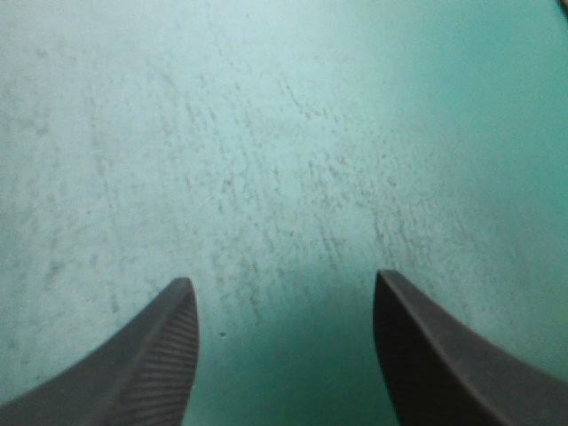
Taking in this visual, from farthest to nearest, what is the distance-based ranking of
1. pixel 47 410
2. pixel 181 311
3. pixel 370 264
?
pixel 370 264 → pixel 181 311 → pixel 47 410

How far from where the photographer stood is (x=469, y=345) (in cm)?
8.0

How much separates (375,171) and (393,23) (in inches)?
8.73

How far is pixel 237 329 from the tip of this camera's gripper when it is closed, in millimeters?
145

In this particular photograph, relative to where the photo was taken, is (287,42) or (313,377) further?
(287,42)

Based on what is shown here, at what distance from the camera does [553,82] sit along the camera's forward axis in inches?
25.24

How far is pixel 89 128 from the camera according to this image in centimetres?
26.8

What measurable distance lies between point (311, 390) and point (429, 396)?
7.61 inches

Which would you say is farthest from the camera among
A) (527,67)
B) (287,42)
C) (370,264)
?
(527,67)

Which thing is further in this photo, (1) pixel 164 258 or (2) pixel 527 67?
(2) pixel 527 67

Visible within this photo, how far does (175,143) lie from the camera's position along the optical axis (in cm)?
29.2

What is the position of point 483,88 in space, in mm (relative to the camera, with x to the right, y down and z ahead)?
(242, -124, 531)

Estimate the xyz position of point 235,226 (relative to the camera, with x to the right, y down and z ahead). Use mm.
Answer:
(-30, 23, 285)

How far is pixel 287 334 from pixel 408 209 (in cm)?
16.2

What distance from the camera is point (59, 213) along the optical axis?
9.36 inches

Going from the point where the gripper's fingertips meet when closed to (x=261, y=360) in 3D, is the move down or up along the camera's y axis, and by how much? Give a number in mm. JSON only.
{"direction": "down", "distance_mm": 66}

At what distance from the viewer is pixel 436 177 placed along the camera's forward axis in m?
0.408

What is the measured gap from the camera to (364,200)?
13.84 inches

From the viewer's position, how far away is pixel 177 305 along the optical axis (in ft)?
0.324

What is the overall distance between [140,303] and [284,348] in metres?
0.088

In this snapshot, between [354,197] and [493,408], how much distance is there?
0.951 feet

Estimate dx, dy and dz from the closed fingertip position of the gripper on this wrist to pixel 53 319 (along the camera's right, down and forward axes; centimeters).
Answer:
(-11.1, 3.1, 9.4)

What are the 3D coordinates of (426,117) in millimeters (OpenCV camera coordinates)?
(147, -74, 446)

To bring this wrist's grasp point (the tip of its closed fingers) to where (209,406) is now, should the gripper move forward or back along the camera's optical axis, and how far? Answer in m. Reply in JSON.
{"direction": "forward", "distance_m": 0.109}

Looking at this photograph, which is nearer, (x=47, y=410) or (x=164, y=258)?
(x=47, y=410)

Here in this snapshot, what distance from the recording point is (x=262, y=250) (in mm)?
286
